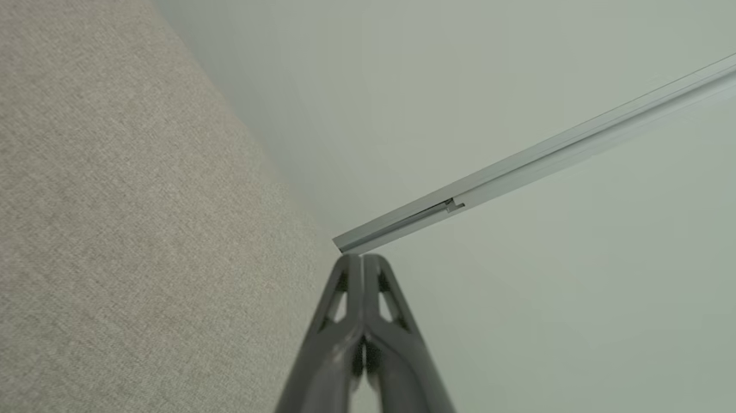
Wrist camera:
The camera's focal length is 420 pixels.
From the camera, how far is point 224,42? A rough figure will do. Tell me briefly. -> Seen from the camera, point 224,42 lies at a depth of 0.67 m.
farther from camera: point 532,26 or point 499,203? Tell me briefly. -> Of point 532,26 and point 499,203, the one farther from the camera is point 499,203.
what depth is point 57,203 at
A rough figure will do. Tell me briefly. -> From the viewpoint of this photo, point 57,203 is 0.20 m away.
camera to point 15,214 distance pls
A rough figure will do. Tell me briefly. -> Point 15,214 has a depth from the camera of 0.18 m.
